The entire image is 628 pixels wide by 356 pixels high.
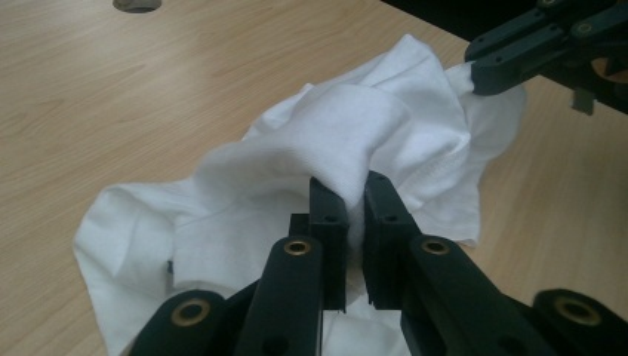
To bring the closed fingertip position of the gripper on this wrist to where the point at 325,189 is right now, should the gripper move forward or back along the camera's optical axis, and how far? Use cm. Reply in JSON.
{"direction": "back", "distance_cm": 1.9}

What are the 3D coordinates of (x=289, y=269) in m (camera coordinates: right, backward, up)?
(-0.005, -0.065, -0.018)

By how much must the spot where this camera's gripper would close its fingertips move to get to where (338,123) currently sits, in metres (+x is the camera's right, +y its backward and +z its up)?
(-0.002, 0.014, 0.024)

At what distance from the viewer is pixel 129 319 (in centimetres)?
16.4

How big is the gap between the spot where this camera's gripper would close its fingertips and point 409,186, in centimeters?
4.0

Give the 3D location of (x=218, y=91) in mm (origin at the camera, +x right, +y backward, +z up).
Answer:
(-85, -282, 76)

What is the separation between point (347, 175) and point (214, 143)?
0.581ft

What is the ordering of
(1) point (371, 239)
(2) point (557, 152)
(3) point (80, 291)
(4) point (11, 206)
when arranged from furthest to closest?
1. (2) point (557, 152)
2. (4) point (11, 206)
3. (3) point (80, 291)
4. (1) point (371, 239)

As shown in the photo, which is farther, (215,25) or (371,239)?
(215,25)

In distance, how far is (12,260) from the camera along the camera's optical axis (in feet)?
0.574

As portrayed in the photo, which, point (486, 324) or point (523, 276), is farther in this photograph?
point (523, 276)

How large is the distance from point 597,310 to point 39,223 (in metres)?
0.251

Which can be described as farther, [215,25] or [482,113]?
[215,25]

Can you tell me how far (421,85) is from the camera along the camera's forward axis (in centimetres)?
12.4

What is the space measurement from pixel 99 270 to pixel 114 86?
0.165 m

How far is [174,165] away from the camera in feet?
0.747

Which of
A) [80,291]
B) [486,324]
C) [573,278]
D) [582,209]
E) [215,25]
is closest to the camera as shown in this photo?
[486,324]

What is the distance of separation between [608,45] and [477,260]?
5.37 inches

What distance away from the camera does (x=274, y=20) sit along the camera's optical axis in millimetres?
369

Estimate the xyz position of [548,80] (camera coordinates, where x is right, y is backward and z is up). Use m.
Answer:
(0.272, -0.371, 0.113)

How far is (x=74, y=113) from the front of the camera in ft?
0.802

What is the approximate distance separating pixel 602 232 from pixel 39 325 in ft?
1.208

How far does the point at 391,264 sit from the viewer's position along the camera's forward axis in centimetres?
7.7

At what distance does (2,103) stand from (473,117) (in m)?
0.330

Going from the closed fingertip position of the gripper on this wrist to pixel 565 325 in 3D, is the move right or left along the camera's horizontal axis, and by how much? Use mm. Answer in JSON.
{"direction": "right", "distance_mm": 31}

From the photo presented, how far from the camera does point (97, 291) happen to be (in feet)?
0.559

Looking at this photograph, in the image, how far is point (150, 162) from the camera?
226mm
